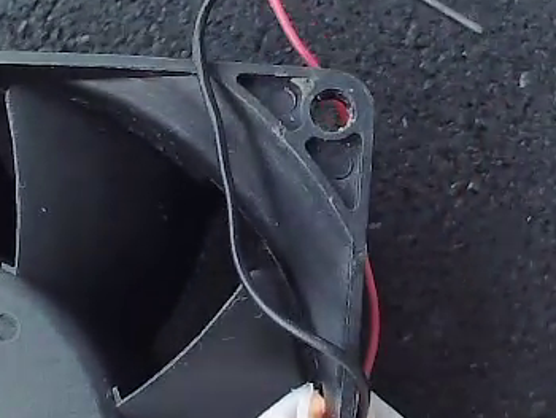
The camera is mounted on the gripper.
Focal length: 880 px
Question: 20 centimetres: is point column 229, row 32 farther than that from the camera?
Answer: No

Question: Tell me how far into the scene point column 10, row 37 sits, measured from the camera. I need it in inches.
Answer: 5.2 inches

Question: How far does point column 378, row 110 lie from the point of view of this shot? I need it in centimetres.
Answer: 13.2 centimetres

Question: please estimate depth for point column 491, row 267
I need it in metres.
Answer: 0.128 metres

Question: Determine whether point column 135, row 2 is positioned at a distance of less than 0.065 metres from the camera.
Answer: No

